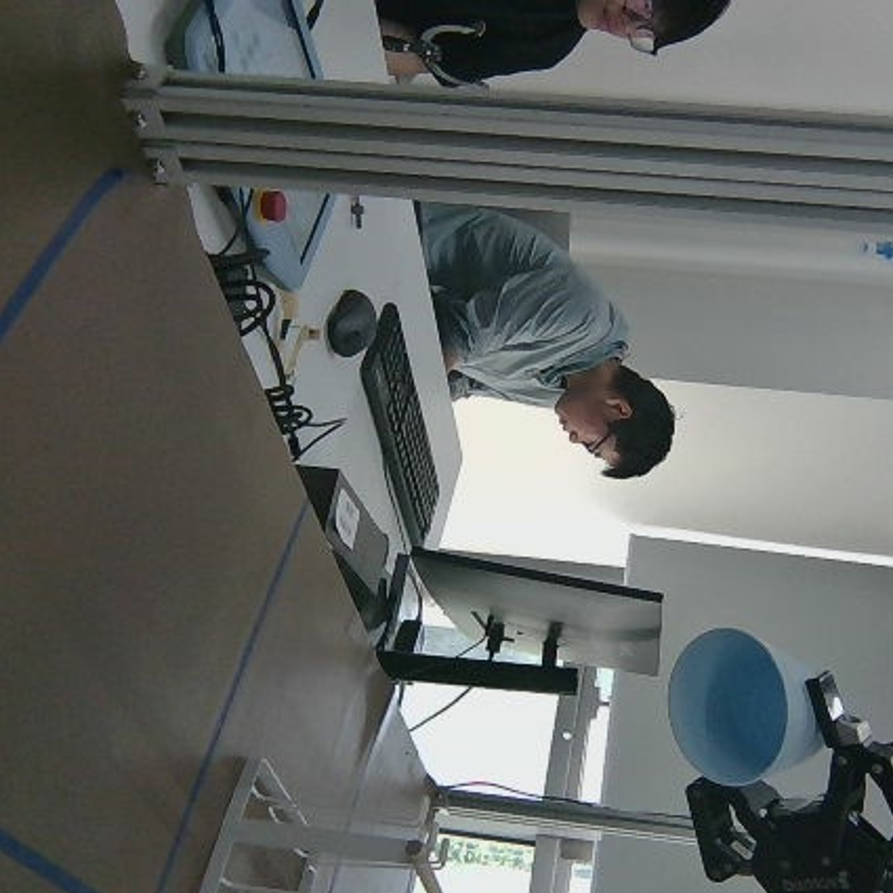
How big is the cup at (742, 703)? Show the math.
True span ≈ 9.1 cm
Endpoints: (733, 628), (753, 782)
Apparent span = √((753 - 733)² + (782 - 628)²) = 155 px
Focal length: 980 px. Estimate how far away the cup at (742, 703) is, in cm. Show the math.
Depth = focal length · true span / apparent span = 980 · 9.1 / 155 = 57.5 cm
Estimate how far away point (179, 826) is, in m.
0.758
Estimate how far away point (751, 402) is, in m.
2.531
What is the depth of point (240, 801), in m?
0.852
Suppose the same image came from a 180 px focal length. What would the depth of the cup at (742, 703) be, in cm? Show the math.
Depth = focal length · true span / apparent span = 180 · 9.1 / 155 = 10.6 cm
